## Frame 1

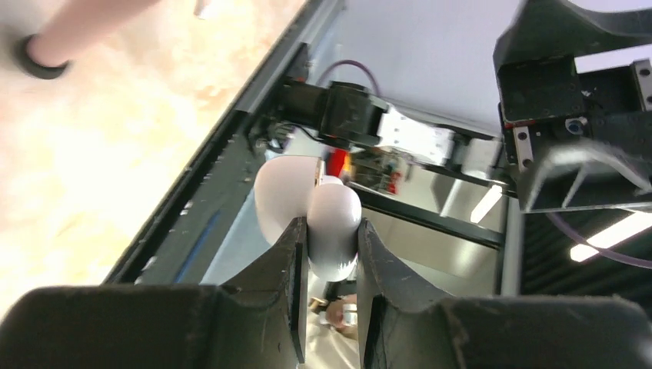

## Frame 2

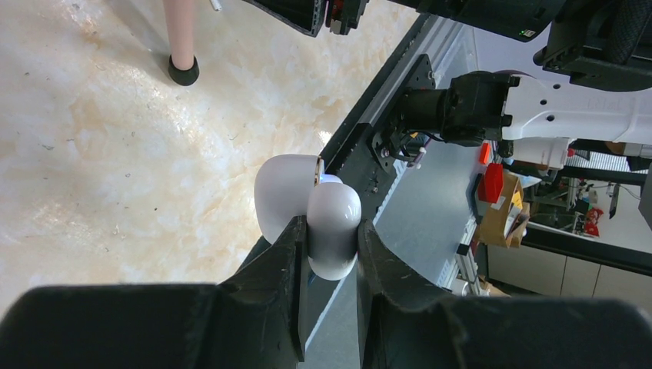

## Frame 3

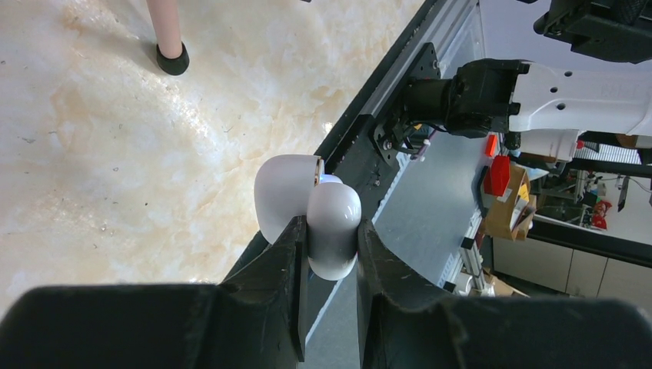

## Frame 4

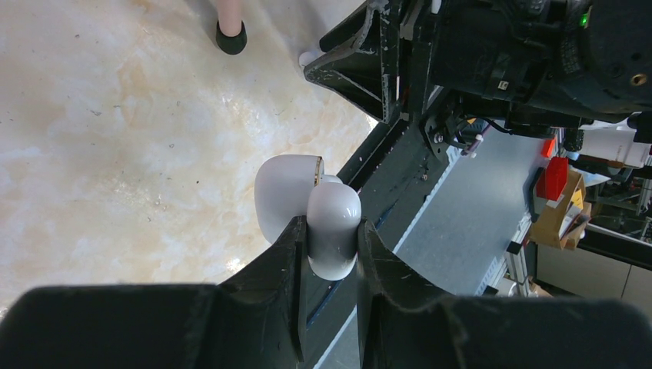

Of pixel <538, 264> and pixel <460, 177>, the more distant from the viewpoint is pixel <538, 264>.
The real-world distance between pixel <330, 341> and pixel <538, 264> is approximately 498.4 cm.
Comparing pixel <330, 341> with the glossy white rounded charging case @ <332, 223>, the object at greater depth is pixel <330, 341>.
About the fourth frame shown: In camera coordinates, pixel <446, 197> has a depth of 50.3 cm.
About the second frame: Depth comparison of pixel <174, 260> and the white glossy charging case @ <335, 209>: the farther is pixel <174, 260>.
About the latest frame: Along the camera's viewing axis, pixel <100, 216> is 20.5 cm out.
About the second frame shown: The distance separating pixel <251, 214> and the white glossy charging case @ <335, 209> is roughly 20.6 cm.
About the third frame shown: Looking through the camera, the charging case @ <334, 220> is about 12.8 cm away.
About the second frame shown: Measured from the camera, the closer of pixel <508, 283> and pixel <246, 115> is pixel <246, 115>.
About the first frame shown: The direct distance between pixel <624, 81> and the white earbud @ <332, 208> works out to 23.1 cm.
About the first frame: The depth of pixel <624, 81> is 22.0 cm.
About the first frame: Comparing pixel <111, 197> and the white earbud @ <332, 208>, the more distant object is pixel <111, 197>.
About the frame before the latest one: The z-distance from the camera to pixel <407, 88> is 46.2 cm.
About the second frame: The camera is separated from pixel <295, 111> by 34.0 cm.
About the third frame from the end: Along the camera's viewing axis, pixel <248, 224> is 31.7 cm out.
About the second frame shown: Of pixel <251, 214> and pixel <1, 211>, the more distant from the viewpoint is pixel <251, 214>.
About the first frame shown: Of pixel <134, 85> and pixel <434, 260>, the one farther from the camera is pixel <434, 260>.
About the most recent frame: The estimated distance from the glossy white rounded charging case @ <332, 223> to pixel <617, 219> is 660.5 cm.
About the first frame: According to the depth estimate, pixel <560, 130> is 23.0 cm from the camera.
